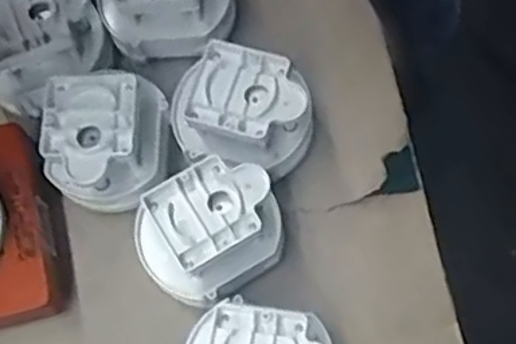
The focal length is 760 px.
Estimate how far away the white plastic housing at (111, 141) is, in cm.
38.4
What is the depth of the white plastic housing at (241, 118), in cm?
38.9
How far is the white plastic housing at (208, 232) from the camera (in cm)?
37.5
